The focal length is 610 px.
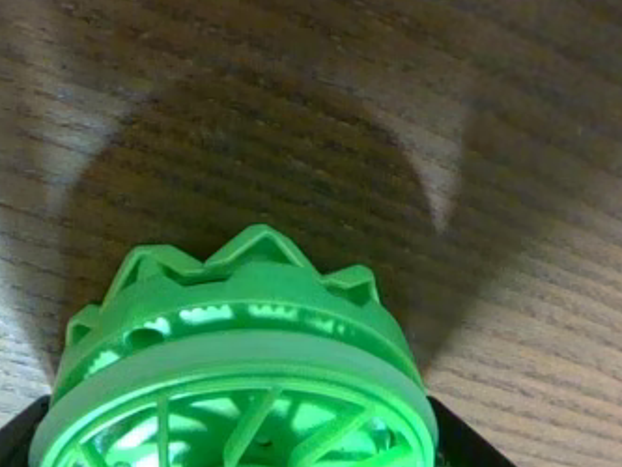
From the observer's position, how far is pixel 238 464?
75 millimetres

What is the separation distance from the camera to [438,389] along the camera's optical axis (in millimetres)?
111

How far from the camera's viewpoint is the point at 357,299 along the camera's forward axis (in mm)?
84

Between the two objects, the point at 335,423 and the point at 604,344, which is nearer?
the point at 335,423

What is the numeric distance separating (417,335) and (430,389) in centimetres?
1.5

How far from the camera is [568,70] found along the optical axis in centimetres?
7.7

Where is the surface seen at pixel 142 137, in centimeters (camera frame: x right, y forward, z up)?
(-2.1, 7.3, 1.2)

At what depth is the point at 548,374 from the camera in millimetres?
113

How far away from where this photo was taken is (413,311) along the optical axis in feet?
0.322

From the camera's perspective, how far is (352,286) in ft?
0.271

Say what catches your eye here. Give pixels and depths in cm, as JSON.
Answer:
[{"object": "small round toy", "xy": [232, 421], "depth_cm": 7.3}]

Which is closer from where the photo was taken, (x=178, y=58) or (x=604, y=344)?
(x=178, y=58)

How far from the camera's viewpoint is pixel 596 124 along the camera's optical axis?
0.082 m

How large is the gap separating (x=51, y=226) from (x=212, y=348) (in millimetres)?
29

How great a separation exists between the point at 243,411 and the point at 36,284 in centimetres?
3.6

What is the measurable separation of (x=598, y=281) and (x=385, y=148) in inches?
1.73

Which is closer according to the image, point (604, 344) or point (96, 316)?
point (96, 316)

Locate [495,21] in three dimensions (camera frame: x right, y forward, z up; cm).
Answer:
(2.1, 7.1, 2.4)
